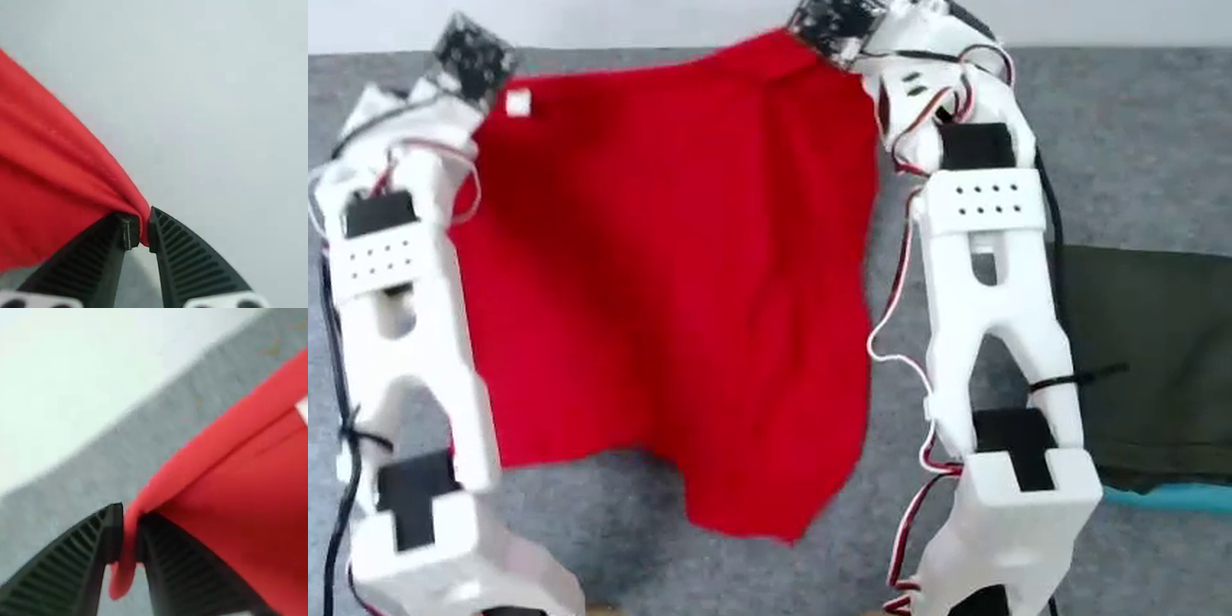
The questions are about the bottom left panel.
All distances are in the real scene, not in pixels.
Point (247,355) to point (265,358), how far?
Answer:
Straight line: 0.8 inches.
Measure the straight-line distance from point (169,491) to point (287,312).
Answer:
approx 9.4 inches
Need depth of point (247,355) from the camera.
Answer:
Approximately 12.8 inches.
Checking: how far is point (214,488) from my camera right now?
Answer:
It's roughly 5.8 inches from the lens.
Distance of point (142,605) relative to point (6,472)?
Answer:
Around 11.2 inches.
